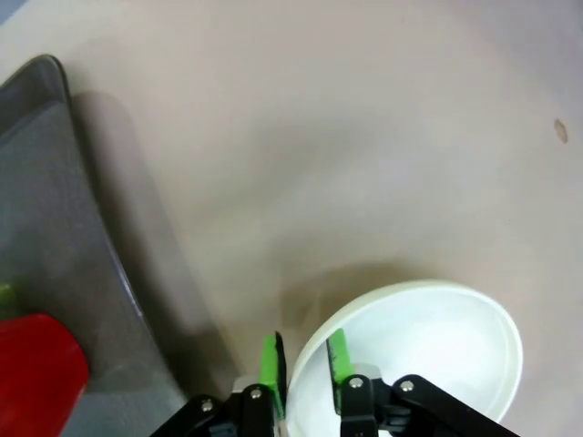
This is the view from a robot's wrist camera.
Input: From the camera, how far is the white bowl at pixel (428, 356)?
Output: ~14.6cm
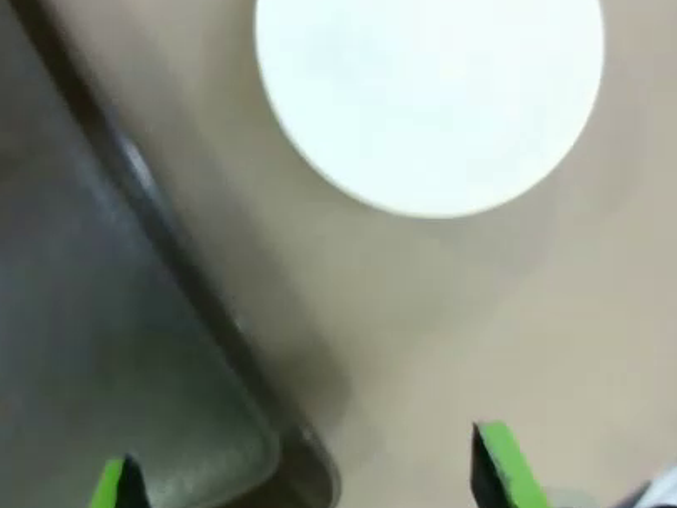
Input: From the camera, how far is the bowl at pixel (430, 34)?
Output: ~17.3cm
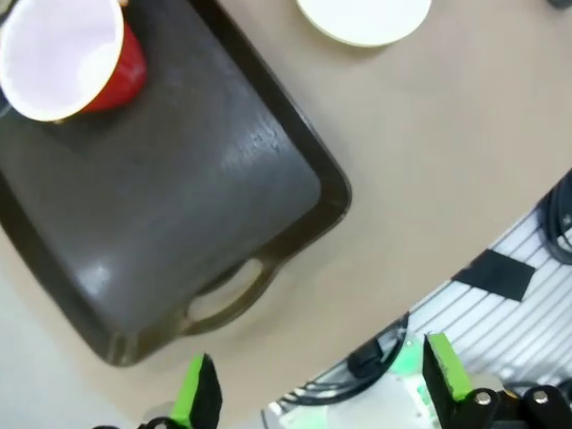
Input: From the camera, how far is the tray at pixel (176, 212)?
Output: ~32.4cm
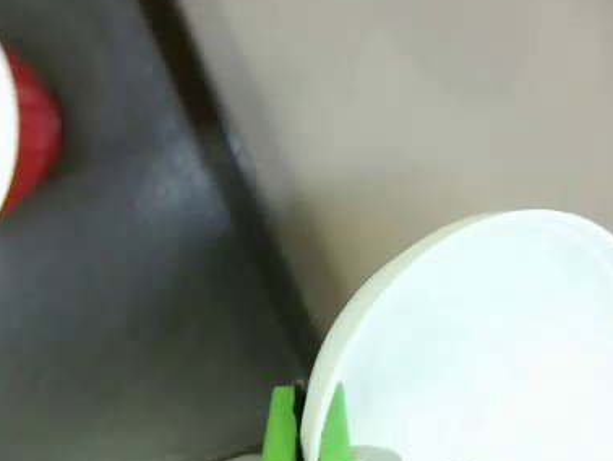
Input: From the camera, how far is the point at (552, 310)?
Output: ~14.6cm
